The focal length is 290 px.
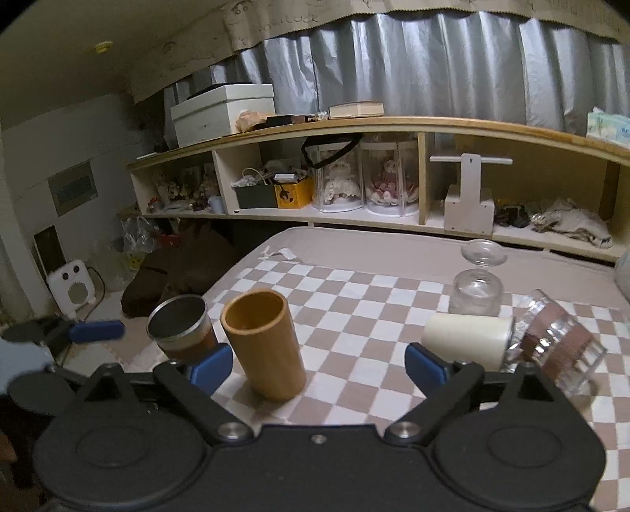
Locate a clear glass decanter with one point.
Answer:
(477,286)

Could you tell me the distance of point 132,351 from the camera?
2.691 ft

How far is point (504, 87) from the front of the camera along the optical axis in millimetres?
661

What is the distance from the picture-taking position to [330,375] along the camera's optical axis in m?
0.350

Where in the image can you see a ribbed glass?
(559, 347)

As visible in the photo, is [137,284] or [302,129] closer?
[302,129]

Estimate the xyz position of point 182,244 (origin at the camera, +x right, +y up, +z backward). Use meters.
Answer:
(-0.549, 0.114, -1.066)

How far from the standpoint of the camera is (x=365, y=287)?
0.494m

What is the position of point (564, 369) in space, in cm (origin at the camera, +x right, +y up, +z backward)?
(26.7, -10.5, -22.7)

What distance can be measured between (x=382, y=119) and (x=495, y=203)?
1.328ft

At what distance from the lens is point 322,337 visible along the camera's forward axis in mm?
409

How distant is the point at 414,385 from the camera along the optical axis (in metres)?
0.317

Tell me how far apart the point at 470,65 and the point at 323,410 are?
1.027m

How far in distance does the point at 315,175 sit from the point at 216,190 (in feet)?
1.700

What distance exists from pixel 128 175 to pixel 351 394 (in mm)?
2445

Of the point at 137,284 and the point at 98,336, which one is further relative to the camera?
the point at 137,284

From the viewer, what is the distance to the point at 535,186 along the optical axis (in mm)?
720

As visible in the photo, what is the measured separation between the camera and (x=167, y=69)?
44.42 inches

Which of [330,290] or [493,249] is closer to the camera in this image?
[493,249]
